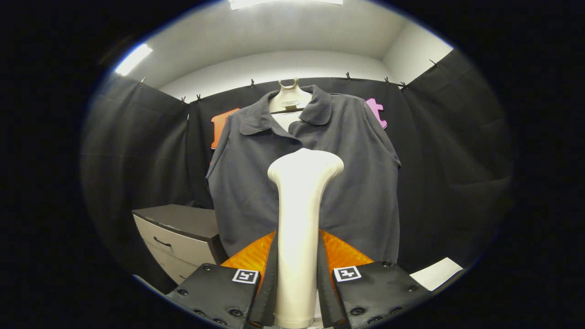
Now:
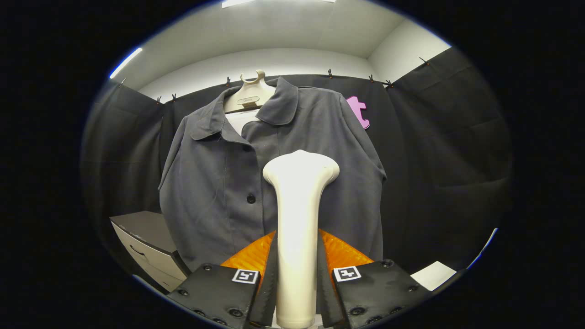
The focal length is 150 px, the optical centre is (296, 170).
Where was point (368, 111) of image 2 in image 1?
[385, 112]
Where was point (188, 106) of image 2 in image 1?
[214, 106]
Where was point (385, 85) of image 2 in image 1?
[400, 86]
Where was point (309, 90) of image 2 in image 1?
[339, 97]
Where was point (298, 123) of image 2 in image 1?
[332, 123]
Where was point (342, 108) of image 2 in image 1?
[365, 112]
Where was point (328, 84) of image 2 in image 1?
[348, 87]
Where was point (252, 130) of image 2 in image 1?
[297, 128]
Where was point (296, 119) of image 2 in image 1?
[331, 120]
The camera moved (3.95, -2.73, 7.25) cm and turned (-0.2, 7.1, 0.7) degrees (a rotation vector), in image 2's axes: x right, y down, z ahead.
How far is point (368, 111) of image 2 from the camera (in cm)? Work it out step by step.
Match in image 1: (385, 112)
Lens distortion: too large to triangulate
Depth ≈ 90.1 cm
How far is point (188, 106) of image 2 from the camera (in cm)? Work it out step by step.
Match in image 1: (214, 106)
Lens distortion: too large to triangulate
Depth ≈ 87.9 cm
